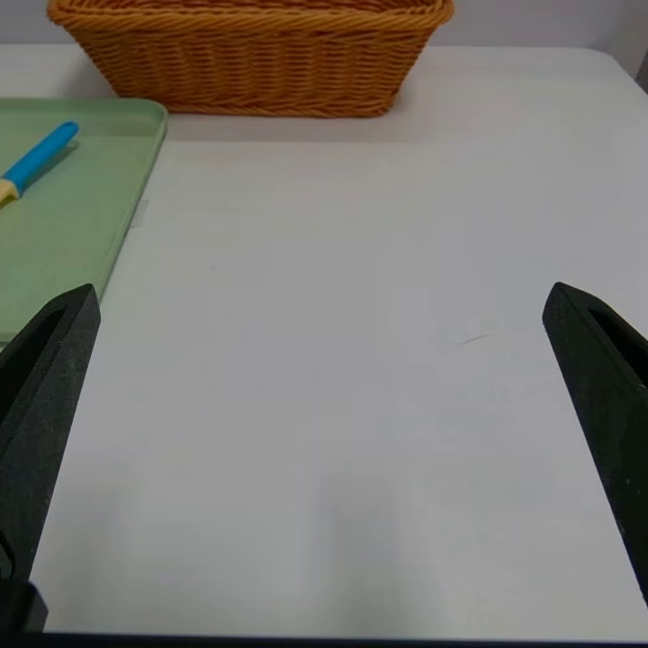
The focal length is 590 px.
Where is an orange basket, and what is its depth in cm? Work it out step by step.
Location: (218, 57)
Opposite edges: (90, 58), (417, 58)
Size in the image = 417 - 90 = 327 px
Actual size: about 24.5 cm
Distance from the camera = focal length * actual size / size in the image = 590 * 24.5 / 327 = 44.2 cm
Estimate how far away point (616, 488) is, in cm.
9.1
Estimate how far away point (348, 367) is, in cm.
28.4
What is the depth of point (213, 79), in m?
0.448
